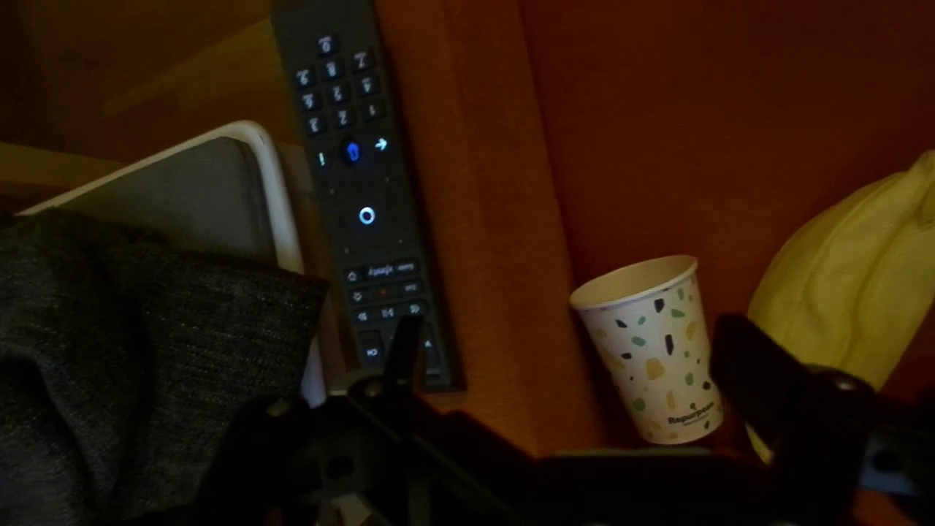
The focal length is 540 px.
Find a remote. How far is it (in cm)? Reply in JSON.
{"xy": [365, 197], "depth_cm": 22.5}
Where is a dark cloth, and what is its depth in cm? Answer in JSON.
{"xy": [182, 365], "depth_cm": 45.3}
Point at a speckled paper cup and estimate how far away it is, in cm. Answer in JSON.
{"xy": [649, 350], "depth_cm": 34.3}
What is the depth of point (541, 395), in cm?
27.5
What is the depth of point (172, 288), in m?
0.47
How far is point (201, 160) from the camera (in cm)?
51.6
